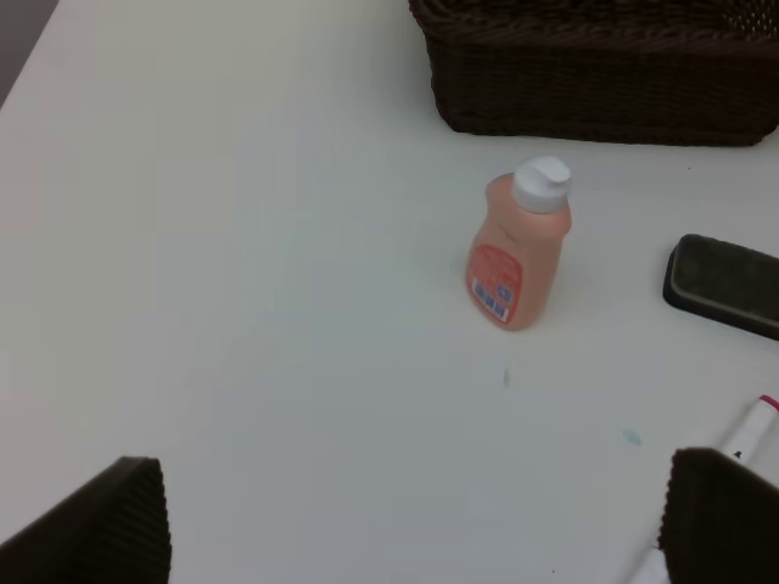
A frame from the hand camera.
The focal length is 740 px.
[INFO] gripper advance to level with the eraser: 30.2 cm
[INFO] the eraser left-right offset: right: 19.0 cm
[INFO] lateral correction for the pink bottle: right
